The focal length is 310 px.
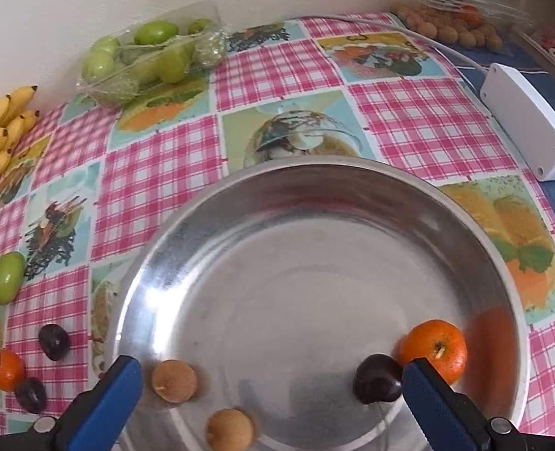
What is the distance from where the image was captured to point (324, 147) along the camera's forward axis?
0.24 meters

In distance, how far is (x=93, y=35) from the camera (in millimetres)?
335

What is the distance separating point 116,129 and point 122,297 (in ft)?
0.73

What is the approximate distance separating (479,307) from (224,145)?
0.23 meters

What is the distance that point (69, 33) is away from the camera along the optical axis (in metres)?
0.32

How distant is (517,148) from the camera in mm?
217

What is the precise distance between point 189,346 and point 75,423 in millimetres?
123

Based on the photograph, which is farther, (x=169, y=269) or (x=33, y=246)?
(x=33, y=246)

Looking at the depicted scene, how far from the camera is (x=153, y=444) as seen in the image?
13.2cm

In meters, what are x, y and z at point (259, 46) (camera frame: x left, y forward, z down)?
(0.020, 0.349, -0.229)

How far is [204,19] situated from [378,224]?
349mm

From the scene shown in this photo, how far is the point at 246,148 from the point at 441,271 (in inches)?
6.87

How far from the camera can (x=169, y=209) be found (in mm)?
236

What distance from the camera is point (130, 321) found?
0.538 feet

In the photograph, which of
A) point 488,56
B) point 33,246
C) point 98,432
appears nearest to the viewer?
point 98,432

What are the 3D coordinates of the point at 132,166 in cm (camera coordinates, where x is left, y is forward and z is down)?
(13.4, 26.8, -5.9)

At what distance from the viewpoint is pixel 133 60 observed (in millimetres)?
311

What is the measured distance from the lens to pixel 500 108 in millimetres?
228

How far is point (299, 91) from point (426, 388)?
268 mm

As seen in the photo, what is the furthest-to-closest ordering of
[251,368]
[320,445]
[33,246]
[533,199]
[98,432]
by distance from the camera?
[33,246], [533,199], [251,368], [320,445], [98,432]

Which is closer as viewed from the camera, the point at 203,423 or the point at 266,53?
the point at 203,423

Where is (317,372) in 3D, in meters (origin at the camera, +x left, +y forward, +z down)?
(-0.023, 0.160, 0.082)

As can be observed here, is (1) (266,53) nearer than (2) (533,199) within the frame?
No
